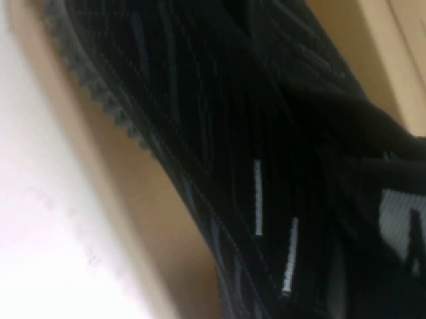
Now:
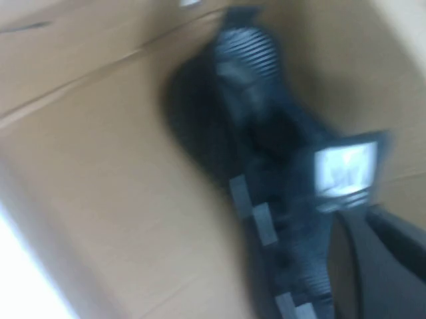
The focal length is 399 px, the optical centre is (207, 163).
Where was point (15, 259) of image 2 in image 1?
[22, 155]
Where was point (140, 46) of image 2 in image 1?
out of view
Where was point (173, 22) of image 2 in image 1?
out of view
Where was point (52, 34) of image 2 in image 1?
out of view
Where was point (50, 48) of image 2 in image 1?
out of view
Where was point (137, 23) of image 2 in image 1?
out of view
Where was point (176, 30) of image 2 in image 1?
out of view
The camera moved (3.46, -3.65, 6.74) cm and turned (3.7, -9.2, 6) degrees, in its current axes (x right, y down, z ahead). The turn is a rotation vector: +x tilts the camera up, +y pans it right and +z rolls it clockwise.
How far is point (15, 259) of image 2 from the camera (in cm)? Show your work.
Same point in image 1: (22, 155)
Lens distortion: small
With the camera's turn undone = (22, 155) rotated by (-3.7, 9.2, -6) degrees = (96, 196)
Shift in x = 96 - 15 = 81 px
Pixels from centre = 96 - 207 = -111 px
Depth = (focal length · move right - pixels from centre · move ahead) / shift = (399 · 3.46 - (-111) · 6.74) / 81 = (1380.54 - (-748.14)) / 81 = 2128.68 / 81 = 26.3 cm
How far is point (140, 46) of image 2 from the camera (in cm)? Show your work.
Same point in image 1: out of view, so can't triangulate
Depth by eye ≈ 30.3 cm
